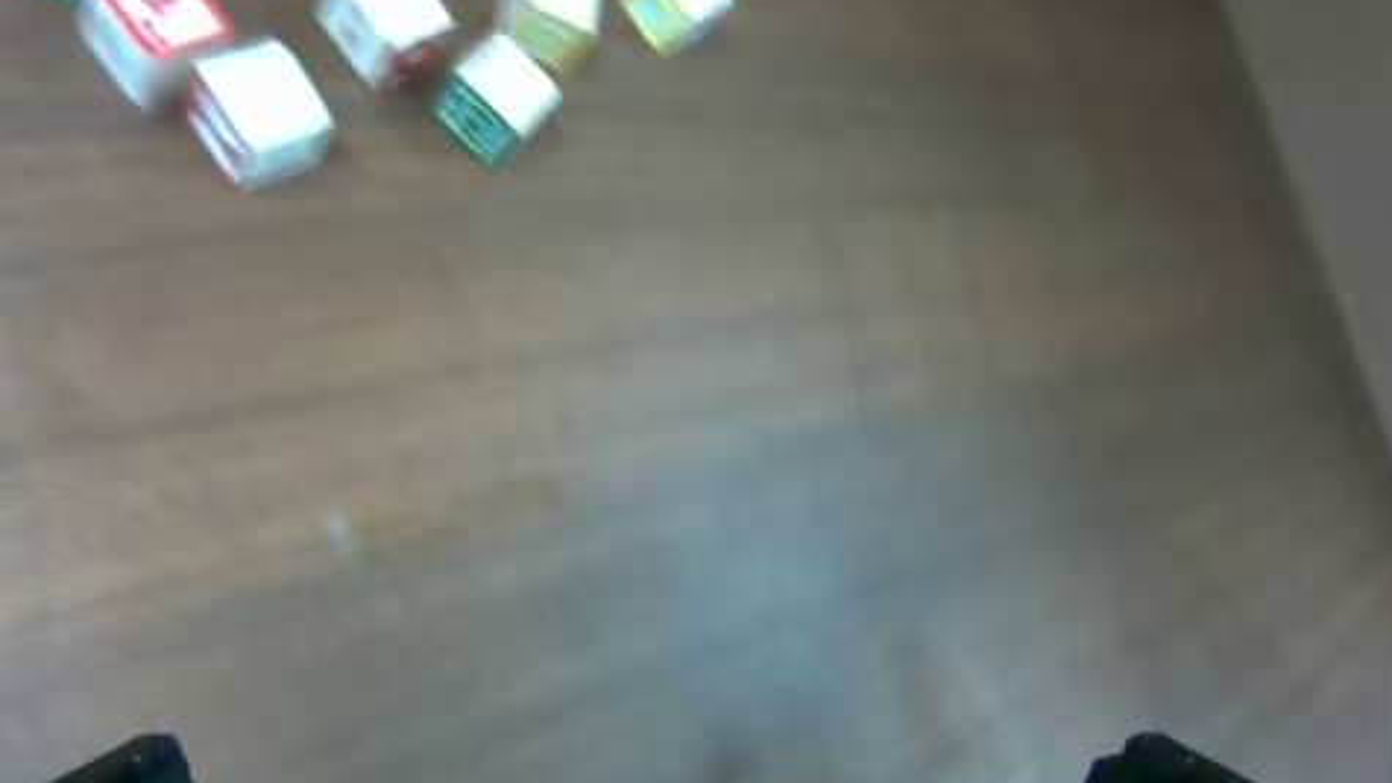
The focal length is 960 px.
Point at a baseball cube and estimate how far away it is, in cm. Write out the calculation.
Pixel: (496, 98)
Opposite edges: (456, 137), (533, 60)
Size in pixels = √((533 - 456)² + (137 - 60)²) = 109 px
True size ≈ 4.1 cm
Distance from the camera = focal length · true size / size in pixels = 960 · 4.1 / 109 = 36.1 cm
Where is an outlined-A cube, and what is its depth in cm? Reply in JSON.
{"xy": [150, 21], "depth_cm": 28.9}
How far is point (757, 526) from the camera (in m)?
0.408
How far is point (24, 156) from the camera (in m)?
0.288
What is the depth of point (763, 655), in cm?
39.4
